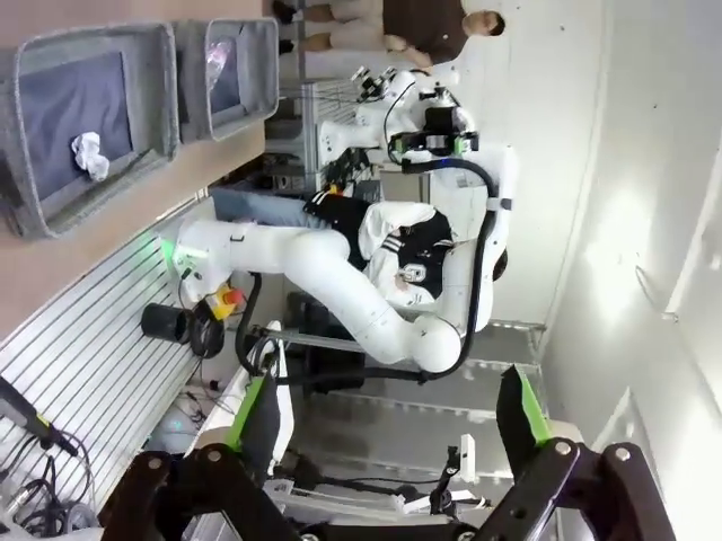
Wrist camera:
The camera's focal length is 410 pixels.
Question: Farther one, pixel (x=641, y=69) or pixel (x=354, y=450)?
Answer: Pixel (x=354, y=450).

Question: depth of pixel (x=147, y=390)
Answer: Approximately 0.851 m.

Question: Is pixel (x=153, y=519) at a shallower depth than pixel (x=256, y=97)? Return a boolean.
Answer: True

